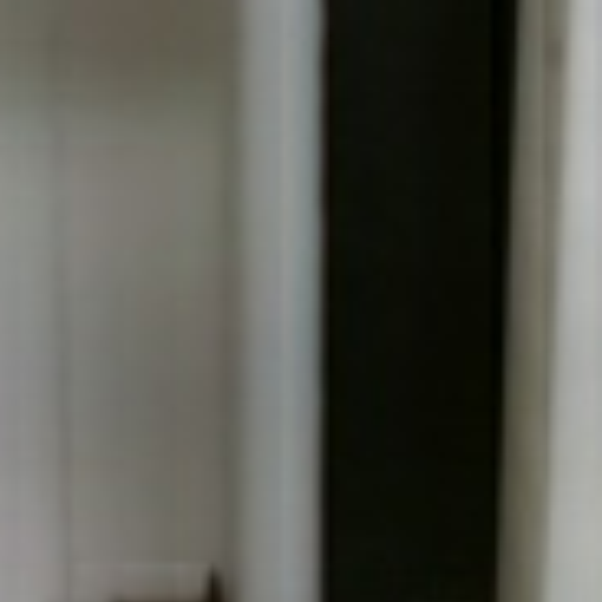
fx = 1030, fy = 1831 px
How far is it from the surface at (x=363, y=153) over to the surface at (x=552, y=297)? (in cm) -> ~3.8 cm
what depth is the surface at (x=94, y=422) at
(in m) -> ~0.097 m
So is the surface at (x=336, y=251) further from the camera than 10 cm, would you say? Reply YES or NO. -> YES
